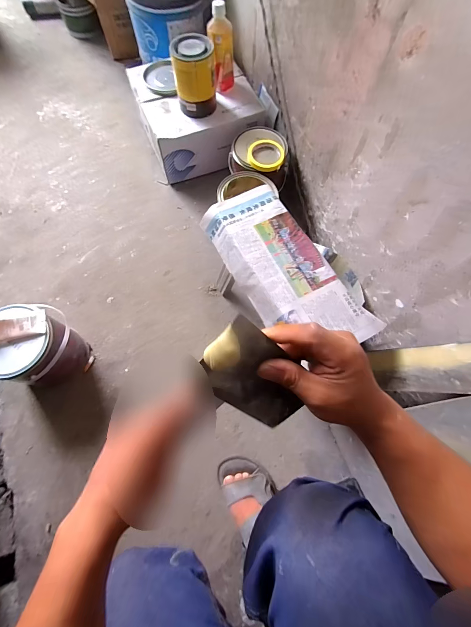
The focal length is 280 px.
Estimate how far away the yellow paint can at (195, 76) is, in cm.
76.5
